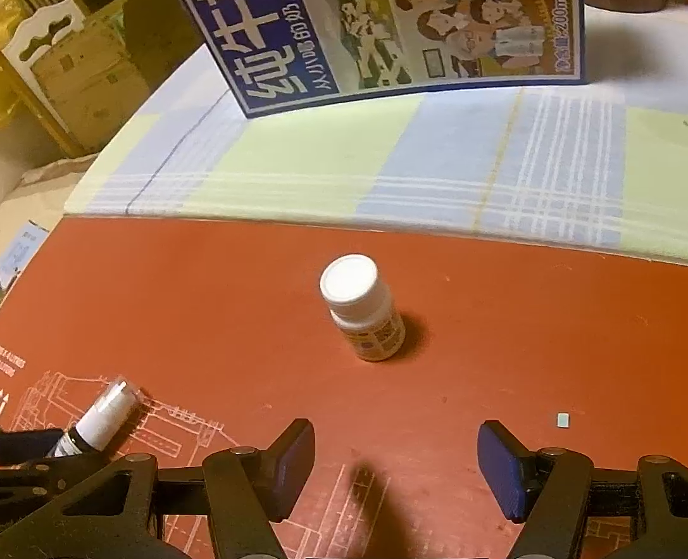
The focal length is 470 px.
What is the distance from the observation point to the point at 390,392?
203 mm

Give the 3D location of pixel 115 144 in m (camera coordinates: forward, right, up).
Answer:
(0.473, -0.257, 0.153)

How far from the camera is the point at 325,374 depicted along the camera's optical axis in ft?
0.72

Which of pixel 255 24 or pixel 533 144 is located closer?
pixel 533 144

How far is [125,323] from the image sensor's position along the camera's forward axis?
29.1cm

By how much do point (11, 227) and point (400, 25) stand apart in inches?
53.14

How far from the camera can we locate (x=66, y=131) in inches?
46.86

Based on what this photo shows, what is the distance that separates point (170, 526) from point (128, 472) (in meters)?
0.14

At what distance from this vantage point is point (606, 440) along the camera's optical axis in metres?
0.16

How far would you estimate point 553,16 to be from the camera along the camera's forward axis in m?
0.25

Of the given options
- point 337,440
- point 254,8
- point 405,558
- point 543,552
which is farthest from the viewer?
point 254,8

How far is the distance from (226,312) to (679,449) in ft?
0.78

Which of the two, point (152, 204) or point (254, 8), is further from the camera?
point (152, 204)

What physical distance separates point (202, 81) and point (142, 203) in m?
0.20

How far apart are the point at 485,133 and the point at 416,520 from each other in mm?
231

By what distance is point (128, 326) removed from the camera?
0.943ft

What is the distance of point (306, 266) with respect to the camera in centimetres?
26.5

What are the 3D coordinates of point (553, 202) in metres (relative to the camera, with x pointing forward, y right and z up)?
(0.234, 0.111, 0.043)

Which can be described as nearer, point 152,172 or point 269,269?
point 269,269

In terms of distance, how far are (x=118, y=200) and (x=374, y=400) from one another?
0.31 metres

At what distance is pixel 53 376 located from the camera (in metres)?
0.29

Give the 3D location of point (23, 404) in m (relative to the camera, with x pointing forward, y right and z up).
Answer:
(0.281, -0.238, -0.084)

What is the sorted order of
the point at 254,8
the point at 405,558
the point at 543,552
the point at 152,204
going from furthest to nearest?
1. the point at 152,204
2. the point at 254,8
3. the point at 405,558
4. the point at 543,552
